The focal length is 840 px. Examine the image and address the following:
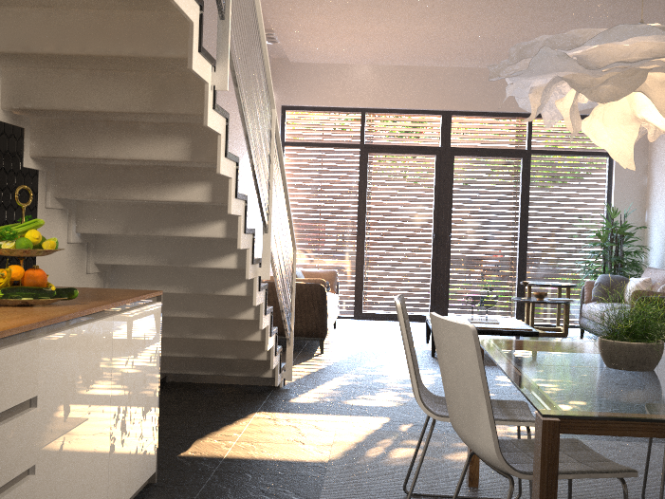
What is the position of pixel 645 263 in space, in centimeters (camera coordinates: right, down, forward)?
(402, 18, 1071)

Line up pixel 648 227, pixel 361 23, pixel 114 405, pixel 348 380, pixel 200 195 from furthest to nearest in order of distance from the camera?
pixel 648 227 > pixel 361 23 > pixel 348 380 > pixel 200 195 > pixel 114 405

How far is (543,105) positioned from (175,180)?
183 centimetres

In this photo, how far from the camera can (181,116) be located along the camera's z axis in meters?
3.50

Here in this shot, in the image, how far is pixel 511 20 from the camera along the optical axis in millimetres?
8552

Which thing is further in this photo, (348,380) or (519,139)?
(519,139)

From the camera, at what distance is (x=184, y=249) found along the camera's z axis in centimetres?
464

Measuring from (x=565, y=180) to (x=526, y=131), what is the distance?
0.86m

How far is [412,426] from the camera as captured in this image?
5.19 metres

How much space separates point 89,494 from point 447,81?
927 cm

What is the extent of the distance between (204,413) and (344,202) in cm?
657

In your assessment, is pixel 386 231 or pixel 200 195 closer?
pixel 200 195

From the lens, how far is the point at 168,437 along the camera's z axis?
4724 mm

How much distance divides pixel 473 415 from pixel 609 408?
1.47 feet

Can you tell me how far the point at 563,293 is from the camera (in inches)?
452

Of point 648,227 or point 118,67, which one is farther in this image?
point 648,227

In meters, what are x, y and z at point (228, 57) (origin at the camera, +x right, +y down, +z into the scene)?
(-0.42, -0.78, 3.41)

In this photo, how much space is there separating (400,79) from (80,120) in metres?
8.10

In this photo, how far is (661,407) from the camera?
2386 millimetres

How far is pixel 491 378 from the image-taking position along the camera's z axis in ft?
23.1

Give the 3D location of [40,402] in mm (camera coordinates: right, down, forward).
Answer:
(-871, 457, 2526)

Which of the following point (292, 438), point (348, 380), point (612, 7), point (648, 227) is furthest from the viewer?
point (648, 227)

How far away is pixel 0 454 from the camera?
7.46 feet
